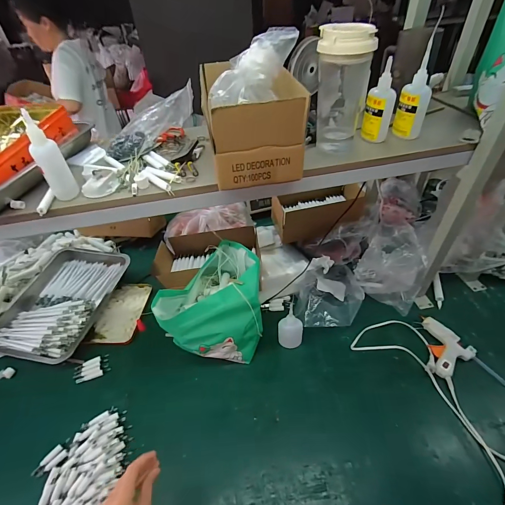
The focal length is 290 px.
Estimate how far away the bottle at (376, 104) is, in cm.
53.8
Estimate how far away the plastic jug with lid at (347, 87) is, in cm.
51.7
